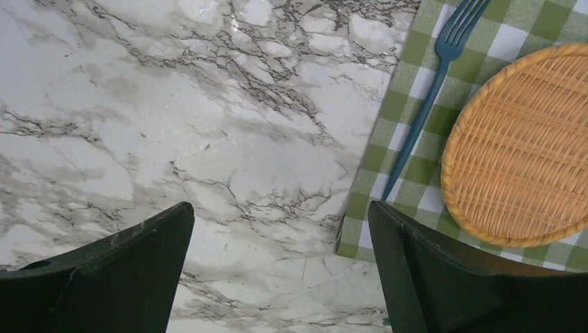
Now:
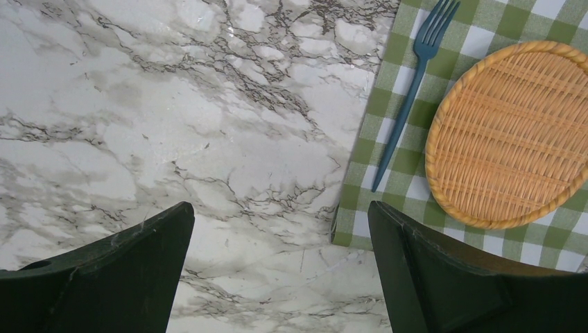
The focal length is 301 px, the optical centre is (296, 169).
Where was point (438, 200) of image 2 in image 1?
[453, 214]
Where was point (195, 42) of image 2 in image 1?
[197, 36]
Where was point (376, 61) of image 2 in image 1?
[392, 61]
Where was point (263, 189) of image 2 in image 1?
[266, 193]
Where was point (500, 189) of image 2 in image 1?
[523, 204]
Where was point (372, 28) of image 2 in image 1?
[390, 25]
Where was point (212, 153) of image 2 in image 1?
[212, 154]
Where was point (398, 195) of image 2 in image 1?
[409, 205]
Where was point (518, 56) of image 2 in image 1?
[554, 60]
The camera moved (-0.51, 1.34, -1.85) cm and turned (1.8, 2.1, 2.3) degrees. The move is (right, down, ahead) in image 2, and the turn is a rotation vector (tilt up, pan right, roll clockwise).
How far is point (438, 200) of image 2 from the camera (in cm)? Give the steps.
Match in image 1: (453, 214)
Lens distortion: small
Corrected for the turn = (453, 214) rotated by (-1.8, -2.1, -2.3) degrees = (442, 217)
Shift in y = 217 − 200 = 17 px
Pixels from centre = 217 − 169 = 48 px
Depth = (focal length × move down − pixels from centre × move ahead) ÷ shift = (301 × 1.34 − 48 × (-1.85)) ÷ 17 = (403.34 − (-88.8)) ÷ 17 = 492.14 ÷ 17 = 28.9 cm
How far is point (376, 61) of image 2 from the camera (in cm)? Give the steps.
Match in image 1: (392, 61)
Lens distortion: small
Corrected for the turn = (392, 61) rotated by (-1.8, -2.1, -2.3) degrees = (375, 69)
Shift in y = 69 − 61 = 8 px, too small to triangulate
Estimated depth ≈ 26.8 cm
